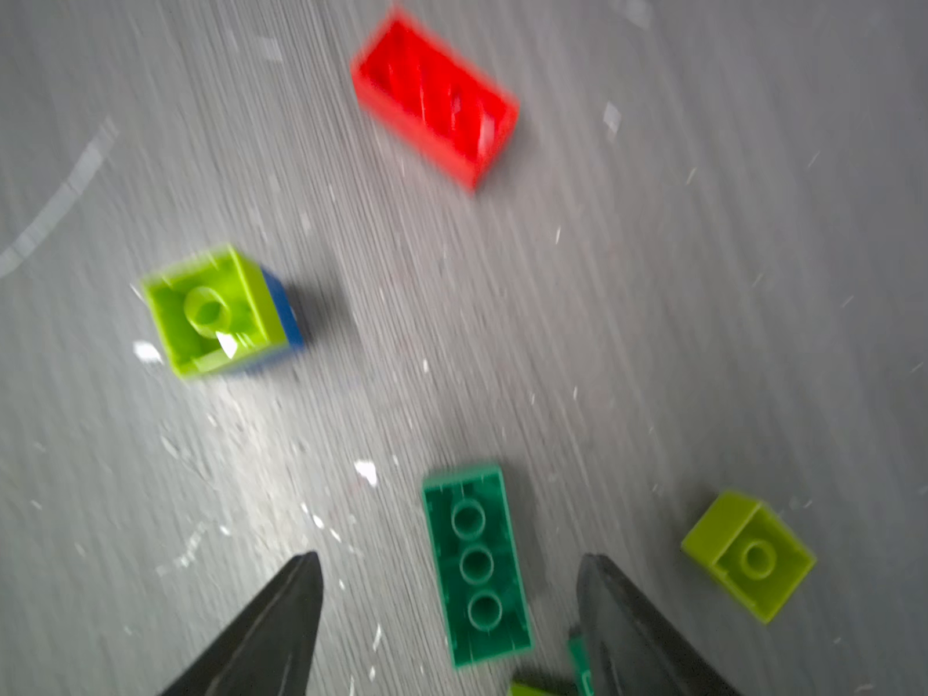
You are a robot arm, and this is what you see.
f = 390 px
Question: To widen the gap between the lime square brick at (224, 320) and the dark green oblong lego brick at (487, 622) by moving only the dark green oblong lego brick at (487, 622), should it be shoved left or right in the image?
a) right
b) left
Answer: a) right

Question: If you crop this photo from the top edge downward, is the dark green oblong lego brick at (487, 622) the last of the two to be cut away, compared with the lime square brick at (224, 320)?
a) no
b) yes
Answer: b) yes

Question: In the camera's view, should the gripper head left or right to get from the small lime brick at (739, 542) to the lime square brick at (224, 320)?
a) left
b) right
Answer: a) left

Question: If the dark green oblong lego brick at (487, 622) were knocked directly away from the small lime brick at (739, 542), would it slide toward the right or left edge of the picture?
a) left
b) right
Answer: a) left

